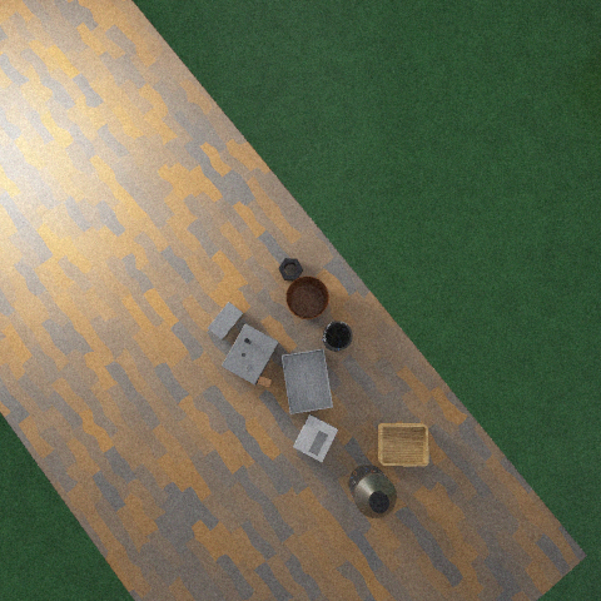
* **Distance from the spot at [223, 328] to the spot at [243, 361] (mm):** 73
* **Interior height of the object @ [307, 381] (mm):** 38
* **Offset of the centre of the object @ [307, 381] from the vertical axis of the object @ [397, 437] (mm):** 203
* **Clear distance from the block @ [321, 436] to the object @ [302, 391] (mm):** 7
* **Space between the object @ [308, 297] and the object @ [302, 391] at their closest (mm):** 55
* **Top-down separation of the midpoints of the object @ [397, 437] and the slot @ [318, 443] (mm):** 150
